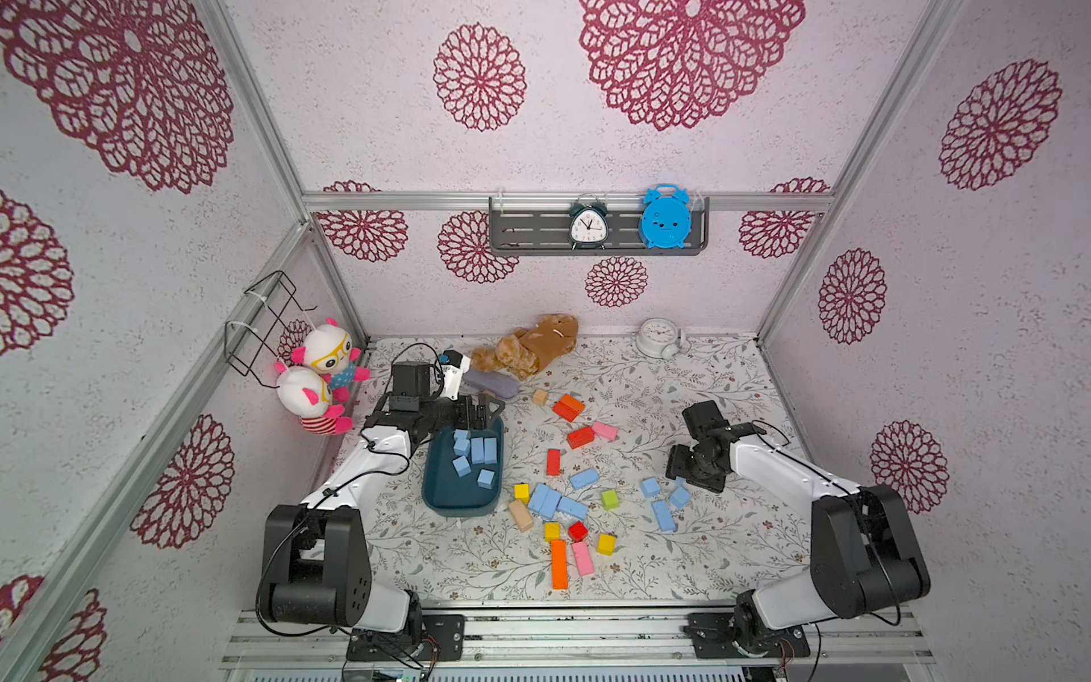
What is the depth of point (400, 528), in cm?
88.6
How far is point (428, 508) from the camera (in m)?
0.850
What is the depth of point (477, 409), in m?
0.779
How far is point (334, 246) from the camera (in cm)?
105.0
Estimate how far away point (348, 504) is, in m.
0.466
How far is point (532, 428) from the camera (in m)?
1.048
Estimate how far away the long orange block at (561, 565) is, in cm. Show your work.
Edges: (561, 540), (561, 590)
Real span ~ 9.3 cm
Span in pixels = 590 - 540 = 50 px
Focal length ~ 420 px
Distance from the camera = focal length * real span / span in pixels = 420 * 9.3 / 50 = 78.1 cm
